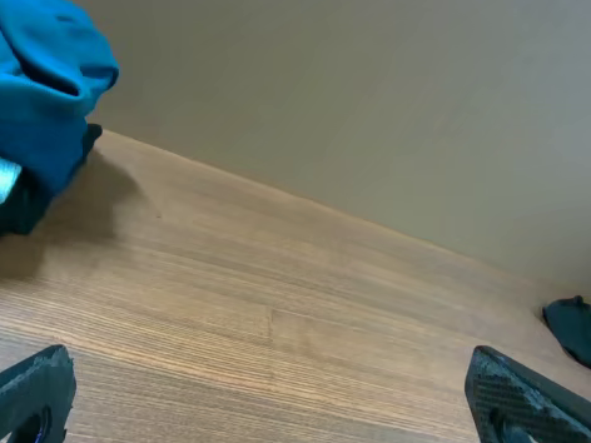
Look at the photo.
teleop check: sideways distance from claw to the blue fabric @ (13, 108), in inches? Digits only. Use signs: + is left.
7.3
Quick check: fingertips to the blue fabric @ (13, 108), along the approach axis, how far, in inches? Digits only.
8.7
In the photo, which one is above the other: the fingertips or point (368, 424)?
the fingertips
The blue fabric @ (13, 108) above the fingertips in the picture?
yes
